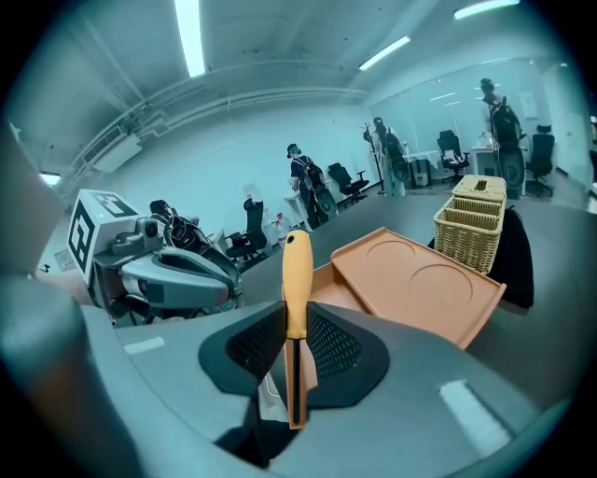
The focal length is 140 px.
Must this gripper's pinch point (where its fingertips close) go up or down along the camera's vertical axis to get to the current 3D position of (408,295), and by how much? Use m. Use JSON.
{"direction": "down", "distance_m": 0.022}

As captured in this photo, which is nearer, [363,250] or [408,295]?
[408,295]

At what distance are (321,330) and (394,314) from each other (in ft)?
0.345

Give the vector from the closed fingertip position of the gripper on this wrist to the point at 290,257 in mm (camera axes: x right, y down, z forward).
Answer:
(-1, -33, 13)

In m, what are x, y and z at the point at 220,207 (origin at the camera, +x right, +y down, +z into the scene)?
(-1.484, -0.491, 2.422)

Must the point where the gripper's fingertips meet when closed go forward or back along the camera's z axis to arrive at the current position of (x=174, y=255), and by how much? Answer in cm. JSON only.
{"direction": "forward", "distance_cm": 2.1}

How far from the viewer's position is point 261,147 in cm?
249.6

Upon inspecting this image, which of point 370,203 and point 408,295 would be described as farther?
point 370,203

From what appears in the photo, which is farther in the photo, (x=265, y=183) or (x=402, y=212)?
(x=265, y=183)

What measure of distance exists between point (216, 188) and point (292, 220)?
164.1 cm

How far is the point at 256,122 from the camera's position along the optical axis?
235.0cm

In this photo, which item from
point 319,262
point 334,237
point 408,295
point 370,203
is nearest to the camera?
point 408,295

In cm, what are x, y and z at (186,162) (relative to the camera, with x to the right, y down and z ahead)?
(-210.9, -132.0, 203.0)

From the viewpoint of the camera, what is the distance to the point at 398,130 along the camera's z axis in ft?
8.926

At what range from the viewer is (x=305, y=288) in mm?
111

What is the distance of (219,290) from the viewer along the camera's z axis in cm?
10.7

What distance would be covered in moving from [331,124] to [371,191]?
2006 mm

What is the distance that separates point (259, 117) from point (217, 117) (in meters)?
0.847

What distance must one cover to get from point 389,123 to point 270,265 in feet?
15.229

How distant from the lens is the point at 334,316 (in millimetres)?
79

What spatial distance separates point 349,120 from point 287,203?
9.534 feet

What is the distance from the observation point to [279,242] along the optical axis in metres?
2.321

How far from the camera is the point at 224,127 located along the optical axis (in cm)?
214.8

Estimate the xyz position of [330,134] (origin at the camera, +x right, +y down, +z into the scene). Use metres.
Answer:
(0.765, -2.419, 2.982)

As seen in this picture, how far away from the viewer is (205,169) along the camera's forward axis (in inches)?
86.47

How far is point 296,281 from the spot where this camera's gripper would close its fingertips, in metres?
0.015

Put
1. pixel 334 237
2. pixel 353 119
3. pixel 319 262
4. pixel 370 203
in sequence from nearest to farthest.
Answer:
pixel 319 262, pixel 334 237, pixel 370 203, pixel 353 119
